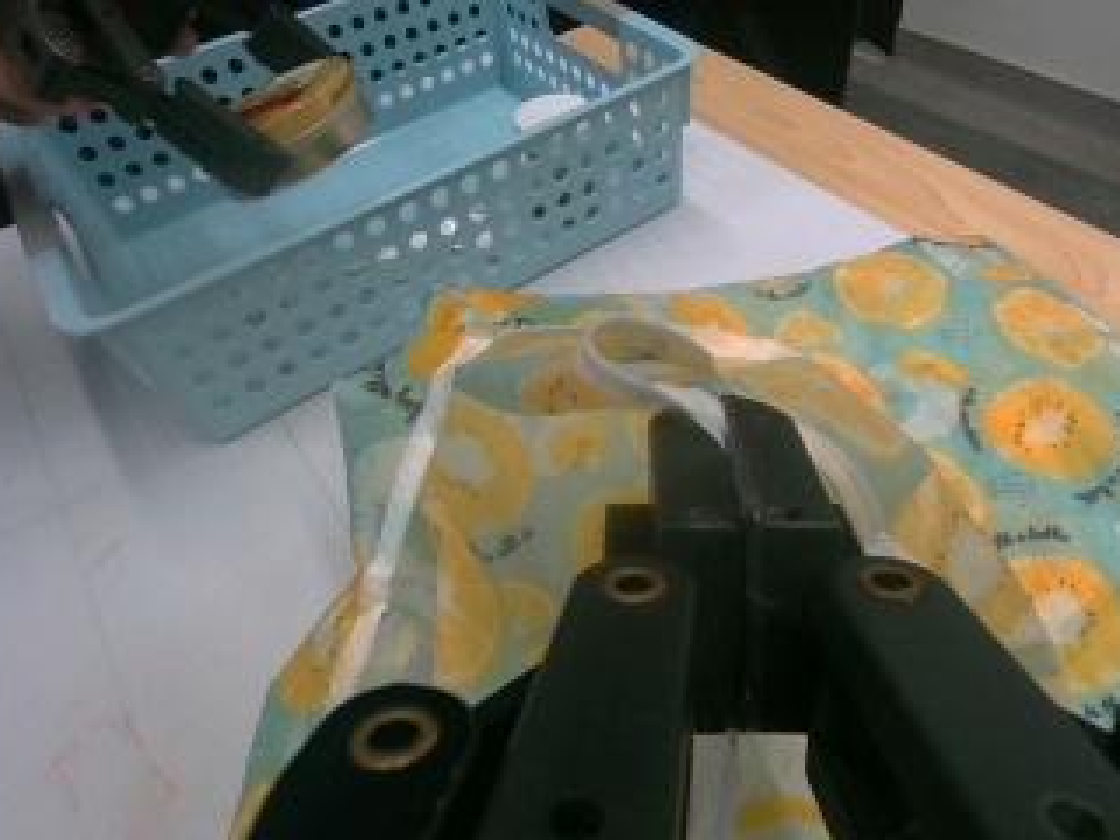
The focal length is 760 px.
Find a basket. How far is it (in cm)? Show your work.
Position in the image: (246, 295)
Endpoints: (50, 307), (689, 66)
Apparent span = √((689 − 50)² + (307 − 66)²) = 683 px
Actual span ≈ 28.2 cm
Depth = focal length × actual span / apparent span = 760 × 28.2 / 683 = 31.4 cm
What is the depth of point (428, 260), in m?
0.344
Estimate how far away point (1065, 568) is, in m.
0.262
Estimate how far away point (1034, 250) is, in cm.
40.5
